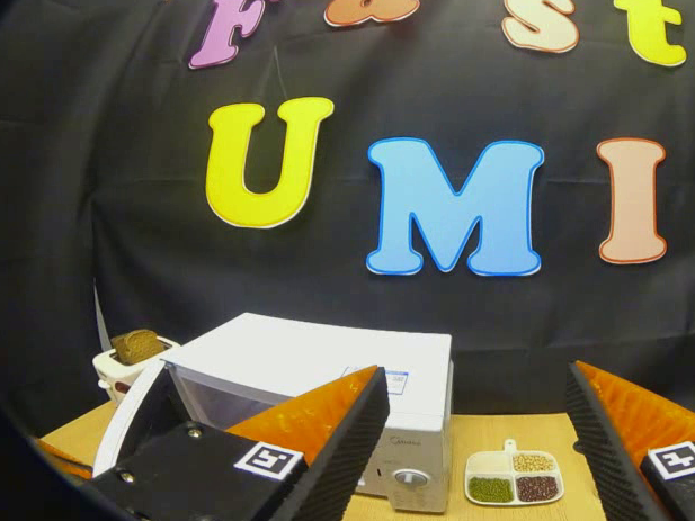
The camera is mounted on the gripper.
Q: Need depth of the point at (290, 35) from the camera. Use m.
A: The camera is 0.694 meters from the point at (290, 35).
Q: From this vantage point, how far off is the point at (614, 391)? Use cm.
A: About 10.0 centimeters.
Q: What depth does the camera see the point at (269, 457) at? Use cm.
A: About 8.4 centimeters.
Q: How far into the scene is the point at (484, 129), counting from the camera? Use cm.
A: The depth is 63.5 centimeters.
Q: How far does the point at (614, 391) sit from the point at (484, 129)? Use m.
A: ~0.666 meters
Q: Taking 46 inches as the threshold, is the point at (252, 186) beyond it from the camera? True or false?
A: false
